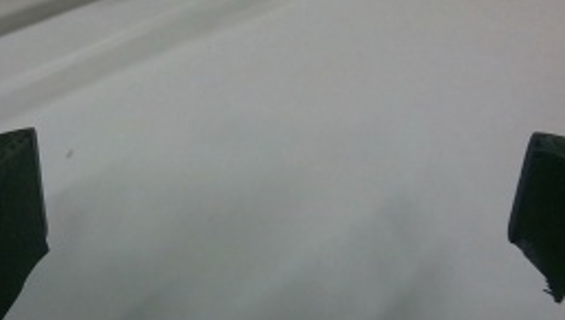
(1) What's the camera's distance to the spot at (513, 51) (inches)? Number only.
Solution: 8.5
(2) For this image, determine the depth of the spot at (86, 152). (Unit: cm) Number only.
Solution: 14.6
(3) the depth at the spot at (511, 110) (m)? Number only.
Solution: 0.194
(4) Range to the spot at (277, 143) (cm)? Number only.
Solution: 16.3
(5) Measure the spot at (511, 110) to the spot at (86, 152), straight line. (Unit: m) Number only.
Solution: 0.159
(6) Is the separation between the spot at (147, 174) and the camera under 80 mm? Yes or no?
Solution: No
